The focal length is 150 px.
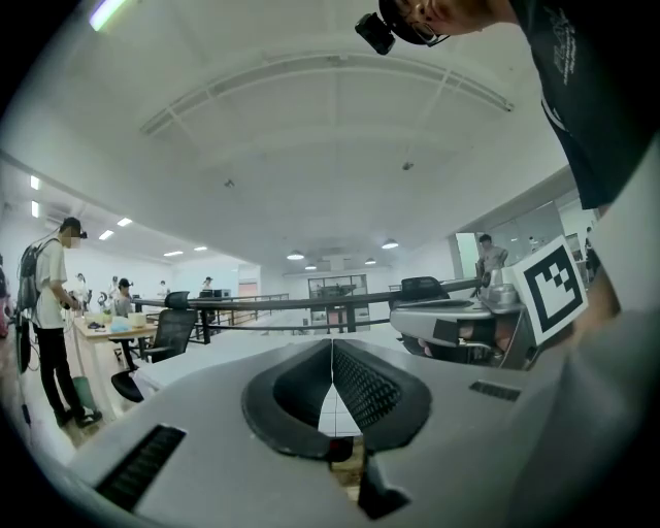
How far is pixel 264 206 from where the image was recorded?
3.902 meters

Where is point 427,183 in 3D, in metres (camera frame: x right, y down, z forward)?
(2.420, -2.015, 3.314)

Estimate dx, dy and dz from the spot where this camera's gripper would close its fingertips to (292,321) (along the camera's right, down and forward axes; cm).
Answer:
(-197.9, 290.4, 732.5)

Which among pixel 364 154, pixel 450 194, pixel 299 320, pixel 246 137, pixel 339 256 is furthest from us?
pixel 299 320

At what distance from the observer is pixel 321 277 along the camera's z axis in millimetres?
6369

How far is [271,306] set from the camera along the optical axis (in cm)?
119.8

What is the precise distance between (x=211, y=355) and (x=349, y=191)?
396.0cm

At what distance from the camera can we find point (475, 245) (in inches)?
147.01

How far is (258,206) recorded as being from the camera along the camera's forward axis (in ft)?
12.643

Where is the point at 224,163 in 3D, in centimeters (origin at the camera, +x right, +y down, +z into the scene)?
(-204.6, -189.9, 232.5)

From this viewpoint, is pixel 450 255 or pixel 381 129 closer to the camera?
pixel 381 129

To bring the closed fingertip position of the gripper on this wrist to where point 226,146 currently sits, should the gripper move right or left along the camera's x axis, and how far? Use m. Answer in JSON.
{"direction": "left", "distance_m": 1.819}

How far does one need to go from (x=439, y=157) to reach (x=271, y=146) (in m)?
3.331

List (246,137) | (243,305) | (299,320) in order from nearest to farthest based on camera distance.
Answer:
(243,305) < (246,137) < (299,320)

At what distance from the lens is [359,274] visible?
20.770 ft

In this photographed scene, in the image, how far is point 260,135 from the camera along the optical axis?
1982 millimetres

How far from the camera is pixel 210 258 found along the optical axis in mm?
4394

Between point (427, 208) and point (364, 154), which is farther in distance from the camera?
point (427, 208)

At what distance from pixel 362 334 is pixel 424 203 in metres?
4.342

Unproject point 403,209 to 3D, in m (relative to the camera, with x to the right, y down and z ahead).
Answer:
(2.253, -1.653, 4.468)

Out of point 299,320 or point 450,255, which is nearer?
point 450,255

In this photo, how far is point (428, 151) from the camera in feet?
7.891

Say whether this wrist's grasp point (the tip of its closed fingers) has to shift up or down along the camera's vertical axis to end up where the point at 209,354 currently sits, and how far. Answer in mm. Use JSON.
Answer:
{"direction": "down", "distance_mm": 455}

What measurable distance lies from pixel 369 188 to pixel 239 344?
3940mm

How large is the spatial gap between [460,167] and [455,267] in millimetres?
2515

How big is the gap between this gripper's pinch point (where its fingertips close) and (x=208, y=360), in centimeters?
89.3

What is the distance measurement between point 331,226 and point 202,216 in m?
3.601
